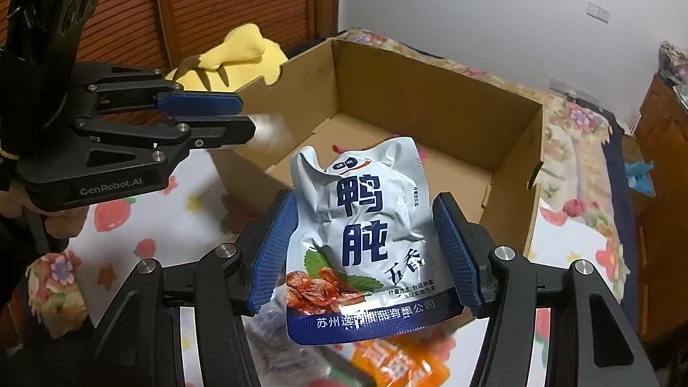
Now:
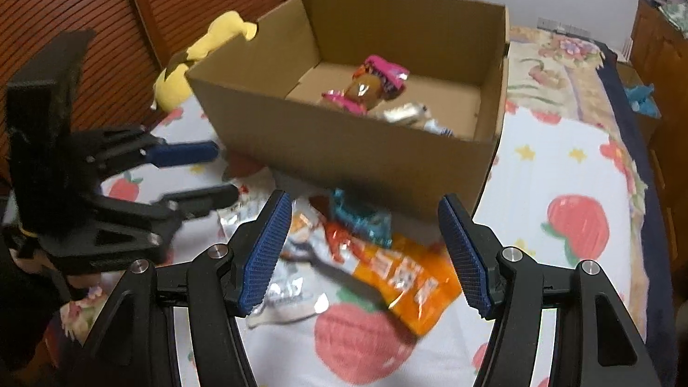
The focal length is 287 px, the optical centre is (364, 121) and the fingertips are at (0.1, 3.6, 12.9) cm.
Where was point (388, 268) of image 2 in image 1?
[383, 358]
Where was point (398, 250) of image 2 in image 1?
[393, 343]
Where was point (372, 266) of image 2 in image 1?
[367, 353]
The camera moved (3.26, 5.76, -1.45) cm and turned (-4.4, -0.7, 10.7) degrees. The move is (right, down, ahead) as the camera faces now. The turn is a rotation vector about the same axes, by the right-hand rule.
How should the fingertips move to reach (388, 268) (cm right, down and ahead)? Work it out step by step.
Same point in image 1: (383, 358)
Lens distortion: too large to triangulate
Depth by eye ≈ 20.1 cm
Right of the camera ≈ 1.9 cm
Down from the camera ≈ 11.5 cm
Offset = (right, down, depth) − fingertips = (1.9, 11.5, 20.1) − (0.1, 3.6, 12.9) = (1.8, 7.9, 7.2) cm
Between the fingers? no
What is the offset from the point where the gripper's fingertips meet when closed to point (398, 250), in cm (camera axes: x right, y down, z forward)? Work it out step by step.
Same point in image 1: (393, 343)
Lens distortion: too large to triangulate
Depth by eye ≈ 21.6 cm
Right of the camera ≈ 2.8 cm
Down from the camera ≈ 10.6 cm
Offset = (right, down, depth) − fingertips = (2.8, 10.6, 21.6) − (0.1, 3.6, 12.9) = (2.7, 7.0, 8.7) cm
Between the fingers? no
